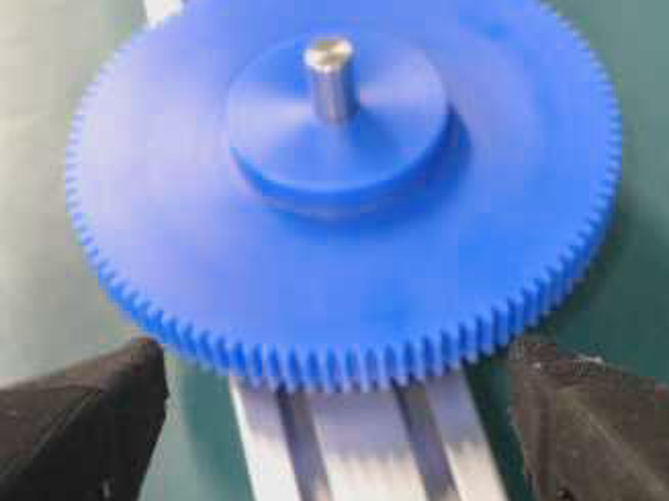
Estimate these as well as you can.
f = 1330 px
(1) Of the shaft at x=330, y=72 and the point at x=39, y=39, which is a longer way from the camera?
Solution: The point at x=39, y=39
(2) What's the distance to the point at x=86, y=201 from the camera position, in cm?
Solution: Approximately 35.6 cm
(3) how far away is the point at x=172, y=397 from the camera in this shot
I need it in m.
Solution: Approximately 0.373 m
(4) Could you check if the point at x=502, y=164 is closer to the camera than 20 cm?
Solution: No
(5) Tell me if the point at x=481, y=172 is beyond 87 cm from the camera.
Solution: No
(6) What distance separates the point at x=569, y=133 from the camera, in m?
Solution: Approximately 0.355 m
